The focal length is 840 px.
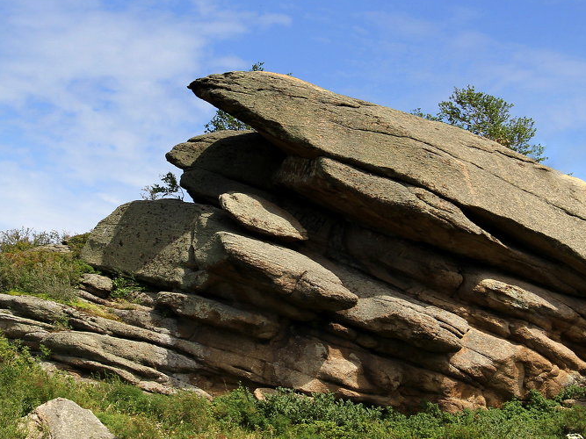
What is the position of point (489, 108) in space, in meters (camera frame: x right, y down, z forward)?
(8.44, -4.77, 36.54)

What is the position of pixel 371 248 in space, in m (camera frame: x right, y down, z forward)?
(1.97, 0.75, 21.41)

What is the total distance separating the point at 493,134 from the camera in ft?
117

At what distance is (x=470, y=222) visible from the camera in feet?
66.8

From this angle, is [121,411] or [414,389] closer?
[121,411]

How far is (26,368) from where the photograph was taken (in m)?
17.2

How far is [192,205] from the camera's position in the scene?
22284mm

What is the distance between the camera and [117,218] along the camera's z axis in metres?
22.6

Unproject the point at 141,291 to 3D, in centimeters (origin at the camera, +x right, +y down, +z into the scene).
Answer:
(-382, 180, 2100)

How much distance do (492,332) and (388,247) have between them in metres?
3.30

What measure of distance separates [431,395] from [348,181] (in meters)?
5.43

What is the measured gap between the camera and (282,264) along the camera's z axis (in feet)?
61.7

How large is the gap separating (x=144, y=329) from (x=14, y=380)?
354 centimetres

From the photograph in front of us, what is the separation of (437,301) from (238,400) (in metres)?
5.92

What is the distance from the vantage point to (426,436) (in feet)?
59.6

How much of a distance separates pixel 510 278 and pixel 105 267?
34.3 ft

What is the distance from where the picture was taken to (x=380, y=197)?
2003 cm

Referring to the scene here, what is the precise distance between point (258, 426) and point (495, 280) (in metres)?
7.35

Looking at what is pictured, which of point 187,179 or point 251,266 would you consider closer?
point 251,266

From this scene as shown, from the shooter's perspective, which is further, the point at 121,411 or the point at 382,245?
the point at 382,245

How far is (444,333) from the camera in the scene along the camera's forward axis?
1930cm
